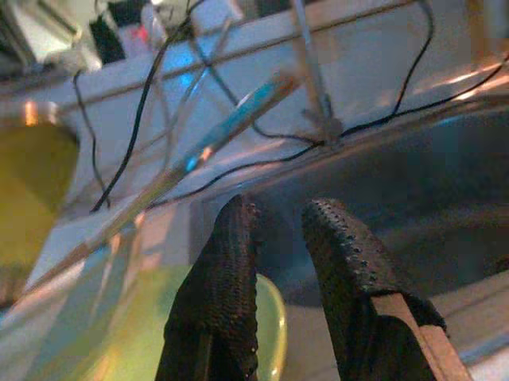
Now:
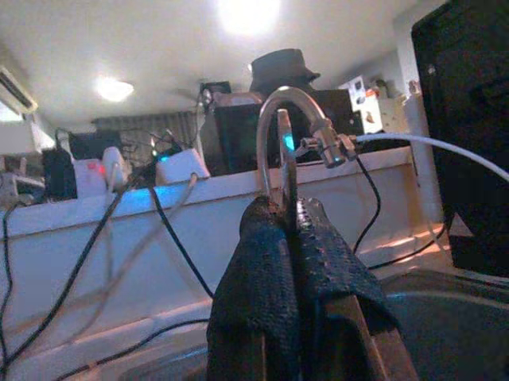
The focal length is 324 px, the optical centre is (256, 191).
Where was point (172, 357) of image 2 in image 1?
[232, 189]
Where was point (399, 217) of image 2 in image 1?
[459, 49]
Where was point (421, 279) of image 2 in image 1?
[480, 102]
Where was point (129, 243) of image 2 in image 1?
[180, 98]
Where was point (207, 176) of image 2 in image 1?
[240, 20]
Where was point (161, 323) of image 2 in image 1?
[219, 169]
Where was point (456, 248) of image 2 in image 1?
out of view
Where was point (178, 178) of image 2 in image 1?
[213, 25]
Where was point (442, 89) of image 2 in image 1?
out of view
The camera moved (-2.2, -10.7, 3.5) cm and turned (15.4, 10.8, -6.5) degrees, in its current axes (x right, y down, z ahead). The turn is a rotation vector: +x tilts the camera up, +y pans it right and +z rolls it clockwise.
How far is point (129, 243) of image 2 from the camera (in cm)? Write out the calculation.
Match in image 1: (180, 98)
Lens distortion: small
Corrected for the turn = (180, 98) rotated by (-15.4, -10.8, 6.5) degrees = (123, 173)
Parallax in y = 173 - 243 = -70 px
Pixels from centre = 173 - 191 = -18 px
Depth = (focal length * move down - pixels from centre * move ahead) / parallax = (324 * (-10.7) - (-18) * 3.5) / (-70) = (-3466.8 - (-63)) / (-70) = -3403.8 / (-70) = 48.6 cm
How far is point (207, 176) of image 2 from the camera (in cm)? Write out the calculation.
Match in image 1: (240, 20)
Lens distortion: small
Corrected for the turn = (240, 20) rotated by (-15.4, -10.8, 6.5) degrees = (195, 113)
Parallax in y = 113 - 176 = -63 px
Pixels from centre = 113 - 191 = -78 px
Depth = (focal length * move down - pixels from centre * move ahead) / parallax = (324 * (-10.7) - (-78) * 3.5) / (-63) = (-3466.8 - (-273)) / (-63) = -3193.8 / (-63) = 50.7 cm
